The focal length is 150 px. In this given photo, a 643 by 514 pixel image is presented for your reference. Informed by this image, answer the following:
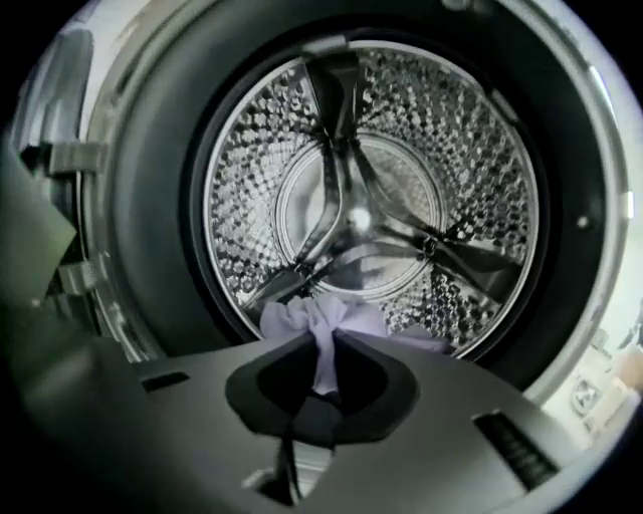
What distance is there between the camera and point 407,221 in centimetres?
43.4

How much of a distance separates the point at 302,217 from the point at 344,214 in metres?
0.134

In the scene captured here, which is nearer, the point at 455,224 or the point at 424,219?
the point at 455,224

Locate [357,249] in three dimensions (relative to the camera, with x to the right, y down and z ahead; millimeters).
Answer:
(98, -21, 479)

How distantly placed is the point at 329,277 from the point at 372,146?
1.470 ft

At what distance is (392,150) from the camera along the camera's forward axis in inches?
15.30

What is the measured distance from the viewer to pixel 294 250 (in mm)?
510

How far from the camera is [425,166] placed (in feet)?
1.207

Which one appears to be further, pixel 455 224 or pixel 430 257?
pixel 430 257

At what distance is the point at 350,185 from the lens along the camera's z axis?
445mm

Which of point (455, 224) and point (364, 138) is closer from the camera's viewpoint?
point (455, 224)

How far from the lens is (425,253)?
16.73 inches

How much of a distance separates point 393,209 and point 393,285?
0.794 ft

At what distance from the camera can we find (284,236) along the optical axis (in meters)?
0.495

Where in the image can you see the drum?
[402, 130]

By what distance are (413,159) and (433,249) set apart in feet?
0.924

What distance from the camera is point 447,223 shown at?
1.226 feet

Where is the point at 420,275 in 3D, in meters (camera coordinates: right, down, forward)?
(0.287, 0.060, 0.421)
